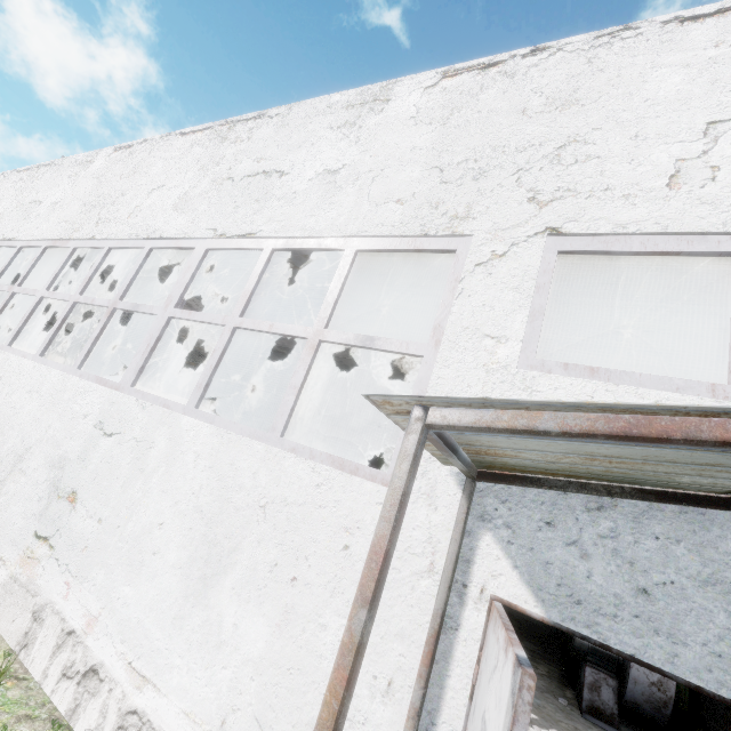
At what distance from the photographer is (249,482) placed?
3.41 meters

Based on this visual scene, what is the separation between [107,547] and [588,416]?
4571 mm

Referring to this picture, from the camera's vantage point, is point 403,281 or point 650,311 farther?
point 403,281

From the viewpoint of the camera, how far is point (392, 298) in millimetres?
9094

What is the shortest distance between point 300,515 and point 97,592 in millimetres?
2340

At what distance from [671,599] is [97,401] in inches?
237

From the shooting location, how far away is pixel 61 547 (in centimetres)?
401

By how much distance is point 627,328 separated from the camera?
7.08 metres

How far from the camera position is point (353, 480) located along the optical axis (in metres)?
3.02

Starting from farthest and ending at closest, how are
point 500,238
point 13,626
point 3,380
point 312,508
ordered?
point 3,380, point 13,626, point 500,238, point 312,508

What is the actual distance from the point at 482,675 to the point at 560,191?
378 cm

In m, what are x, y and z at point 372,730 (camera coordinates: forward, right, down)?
(2.30, 0.05, 2.30)

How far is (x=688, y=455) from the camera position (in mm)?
1443

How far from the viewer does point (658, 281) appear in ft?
18.8

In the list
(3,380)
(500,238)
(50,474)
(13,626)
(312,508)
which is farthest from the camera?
(3,380)

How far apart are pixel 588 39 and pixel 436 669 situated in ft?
20.1

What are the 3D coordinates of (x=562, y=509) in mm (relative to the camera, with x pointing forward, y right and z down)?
(2387, 1287, 943)

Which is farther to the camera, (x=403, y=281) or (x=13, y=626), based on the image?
(x=403, y=281)

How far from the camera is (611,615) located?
2094 millimetres

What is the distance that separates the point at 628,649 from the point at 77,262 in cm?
1961

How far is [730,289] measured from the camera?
8.62ft

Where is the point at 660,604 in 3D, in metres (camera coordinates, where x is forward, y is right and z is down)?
(2.03, 1.64, 1.33)

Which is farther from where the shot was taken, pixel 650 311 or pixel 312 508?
pixel 650 311
